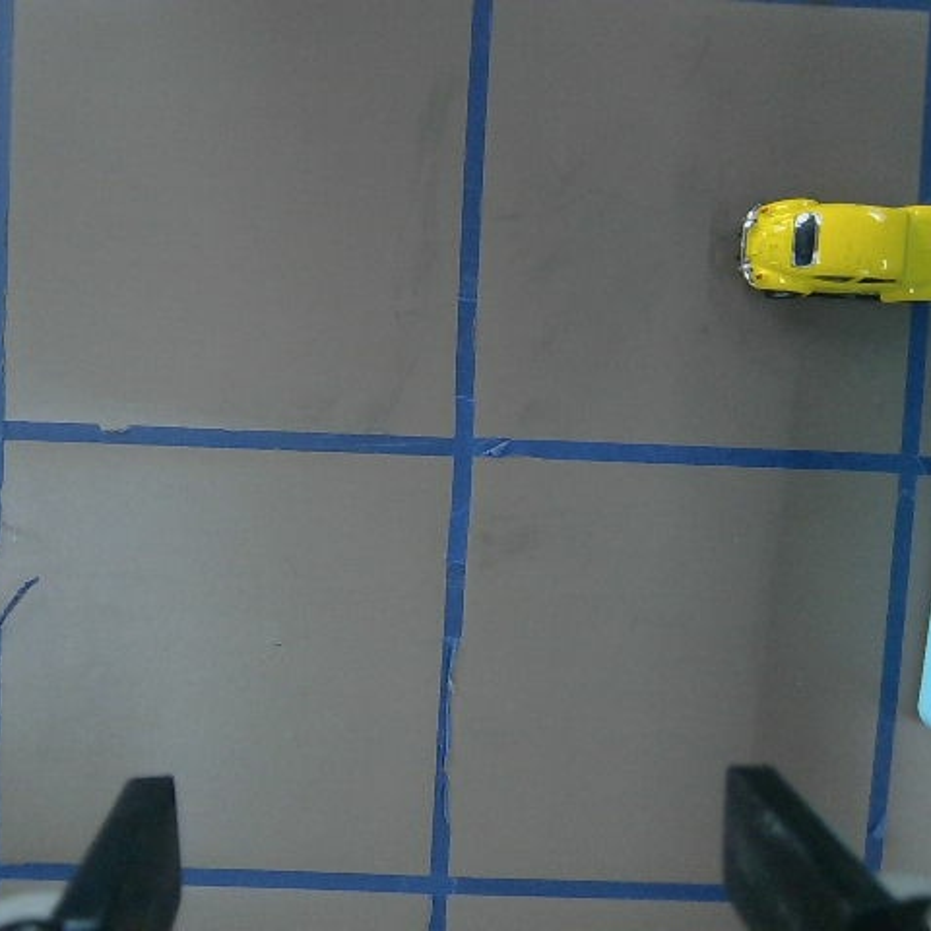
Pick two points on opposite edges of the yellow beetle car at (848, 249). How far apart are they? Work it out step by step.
Real size ≈ 4.3 cm
Edges: (847, 293), (851, 204)
Size in the image = √((851 − 847)² + (293 − 204)²) = 89 px
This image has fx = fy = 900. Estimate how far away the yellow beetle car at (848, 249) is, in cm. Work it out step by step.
Distance from the camera = focal length × real size ÷ size in the image = 900 × 4.3 ÷ 89 = 43.5 cm
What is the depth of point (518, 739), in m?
0.487
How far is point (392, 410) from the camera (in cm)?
47.3
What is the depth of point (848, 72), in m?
0.462
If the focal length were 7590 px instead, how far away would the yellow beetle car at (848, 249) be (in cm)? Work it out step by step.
Distance from the camera = focal length × real size ÷ size in the image = 7590 × 4.3 ÷ 89 = 366.7 cm
